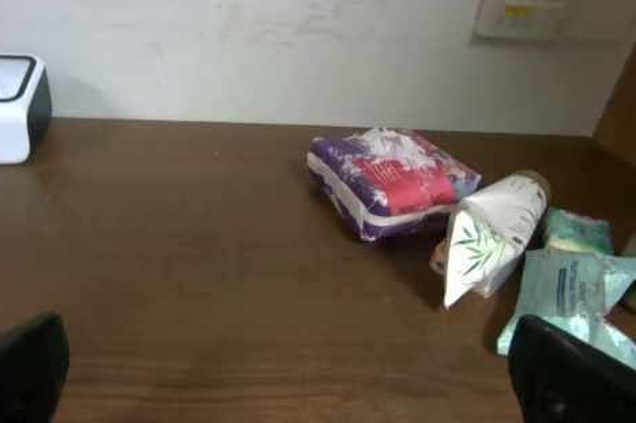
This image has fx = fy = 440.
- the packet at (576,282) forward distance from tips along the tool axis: 17.9 cm
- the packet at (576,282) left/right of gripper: Right
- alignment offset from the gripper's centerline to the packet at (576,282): Right: 20.5 cm and down: 12.4 cm
